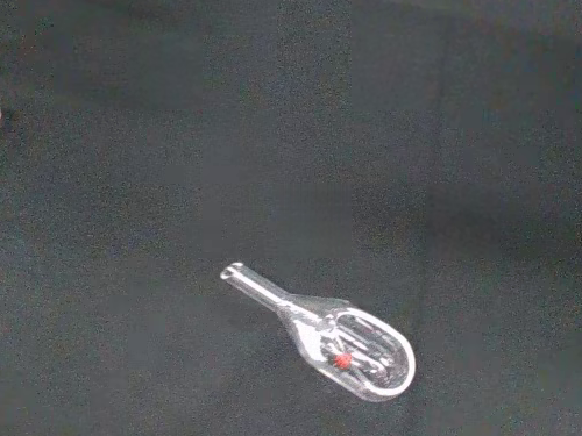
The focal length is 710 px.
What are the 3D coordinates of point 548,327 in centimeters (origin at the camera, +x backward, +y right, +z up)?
(-38.1, 13.7, -5.8)

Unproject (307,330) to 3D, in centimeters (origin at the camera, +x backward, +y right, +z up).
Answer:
(-34.8, 0.8, -5.6)

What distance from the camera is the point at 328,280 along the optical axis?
1.248 ft

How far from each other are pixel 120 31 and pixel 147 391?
0.822 ft

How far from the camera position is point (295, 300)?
1.152ft

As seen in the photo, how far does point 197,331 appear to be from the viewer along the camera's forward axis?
353 millimetres

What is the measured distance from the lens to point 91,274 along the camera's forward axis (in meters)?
0.364

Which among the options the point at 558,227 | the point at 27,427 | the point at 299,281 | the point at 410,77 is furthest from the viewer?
the point at 410,77

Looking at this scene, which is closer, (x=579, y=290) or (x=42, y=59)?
(x=579, y=290)

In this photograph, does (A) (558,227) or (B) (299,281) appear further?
(A) (558,227)

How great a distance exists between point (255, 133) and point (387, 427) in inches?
7.59

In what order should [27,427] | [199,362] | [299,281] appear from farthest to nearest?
[299,281], [199,362], [27,427]

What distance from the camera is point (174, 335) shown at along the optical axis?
1.151 feet

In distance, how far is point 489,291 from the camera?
0.389 metres

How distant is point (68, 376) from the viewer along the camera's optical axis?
33.2cm

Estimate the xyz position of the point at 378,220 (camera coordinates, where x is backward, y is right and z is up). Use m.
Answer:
(-0.408, 0.050, -0.001)

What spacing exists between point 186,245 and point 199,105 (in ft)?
0.343

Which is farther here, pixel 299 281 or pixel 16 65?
pixel 16 65

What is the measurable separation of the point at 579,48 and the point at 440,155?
0.162 metres

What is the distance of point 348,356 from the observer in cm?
34.5

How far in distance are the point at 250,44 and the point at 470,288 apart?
219 millimetres

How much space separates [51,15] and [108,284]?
8.20 inches

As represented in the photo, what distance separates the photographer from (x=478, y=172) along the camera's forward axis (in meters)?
0.440
